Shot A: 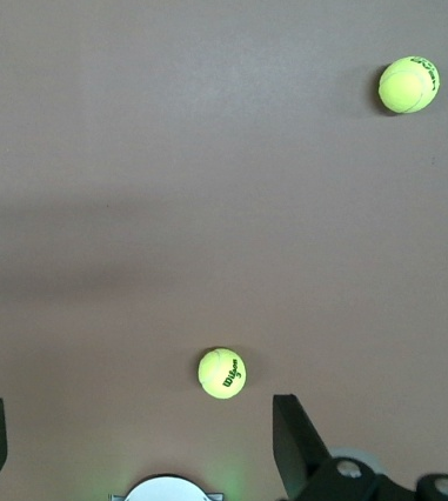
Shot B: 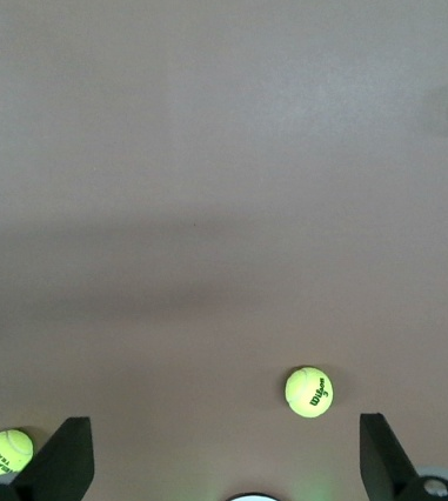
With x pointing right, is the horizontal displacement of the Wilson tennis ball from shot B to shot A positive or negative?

negative

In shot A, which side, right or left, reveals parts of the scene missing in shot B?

right

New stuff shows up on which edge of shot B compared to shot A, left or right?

left

